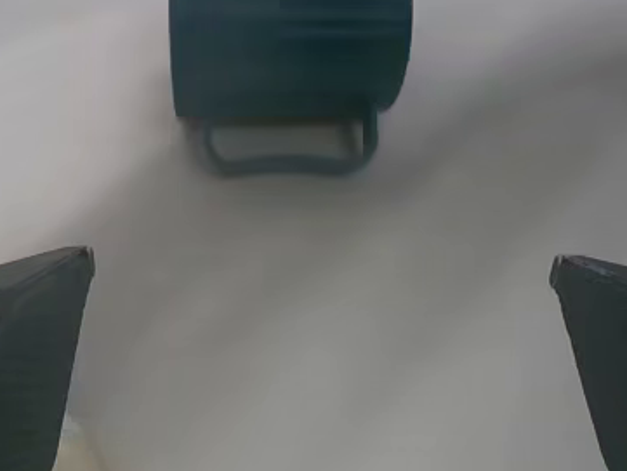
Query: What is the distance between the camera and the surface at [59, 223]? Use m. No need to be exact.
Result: That's 0.27 metres.
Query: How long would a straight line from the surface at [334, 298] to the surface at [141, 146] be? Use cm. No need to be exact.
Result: About 11 centimetres.
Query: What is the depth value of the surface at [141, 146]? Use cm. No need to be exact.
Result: 30 centimetres or so.
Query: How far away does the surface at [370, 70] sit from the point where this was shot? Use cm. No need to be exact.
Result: The camera is 27 centimetres from the surface at [370, 70].
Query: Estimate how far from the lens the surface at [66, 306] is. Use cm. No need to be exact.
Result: 9 centimetres, roughly.
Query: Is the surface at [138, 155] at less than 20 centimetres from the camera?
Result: No
